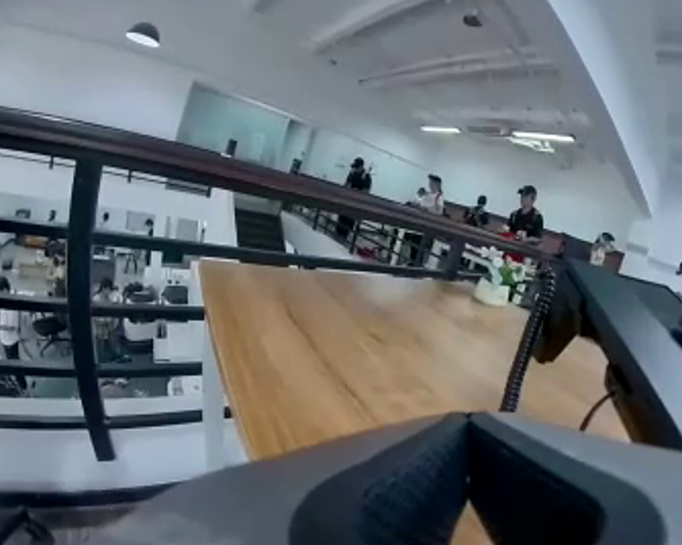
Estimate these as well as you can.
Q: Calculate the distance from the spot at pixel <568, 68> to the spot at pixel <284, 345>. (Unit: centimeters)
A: 217 cm
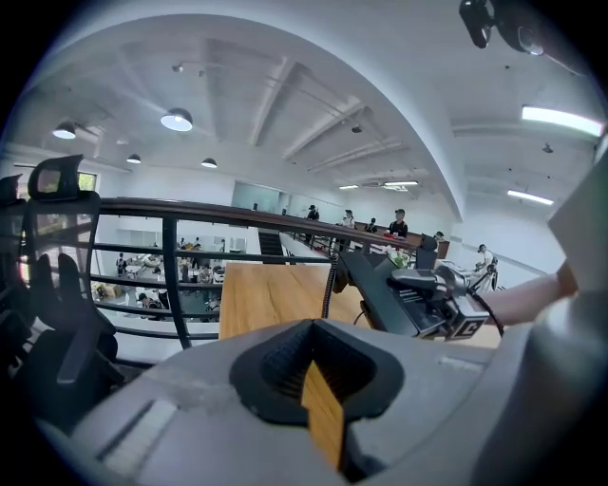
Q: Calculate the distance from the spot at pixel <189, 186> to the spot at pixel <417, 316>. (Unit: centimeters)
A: 702 cm
